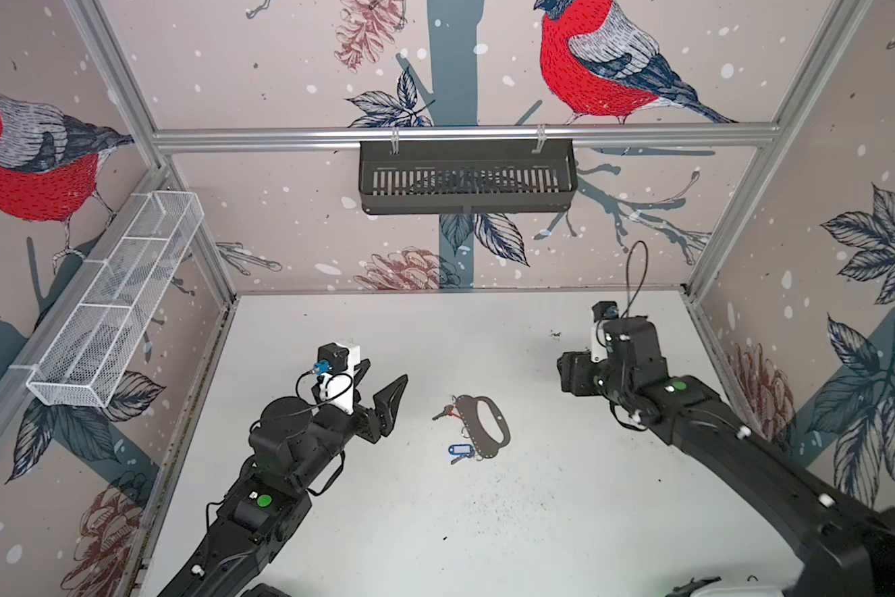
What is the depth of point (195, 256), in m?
1.170
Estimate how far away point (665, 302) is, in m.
1.232
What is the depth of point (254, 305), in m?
1.263
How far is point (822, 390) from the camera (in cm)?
84.7
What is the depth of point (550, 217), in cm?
114.7
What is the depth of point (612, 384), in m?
0.695
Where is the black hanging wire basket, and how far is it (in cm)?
(433, 177), 110.7 cm
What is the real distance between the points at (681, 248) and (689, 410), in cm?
76.1
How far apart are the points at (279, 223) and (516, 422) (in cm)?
70.0
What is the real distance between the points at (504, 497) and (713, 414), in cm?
44.7
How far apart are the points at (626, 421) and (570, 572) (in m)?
0.331
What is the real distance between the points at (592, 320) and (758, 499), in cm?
32.6
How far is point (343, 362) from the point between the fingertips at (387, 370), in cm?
12.9
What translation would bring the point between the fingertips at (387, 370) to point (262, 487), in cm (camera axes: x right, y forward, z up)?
-13.0, -15.5, -12.6
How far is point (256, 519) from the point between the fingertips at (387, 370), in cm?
27.1
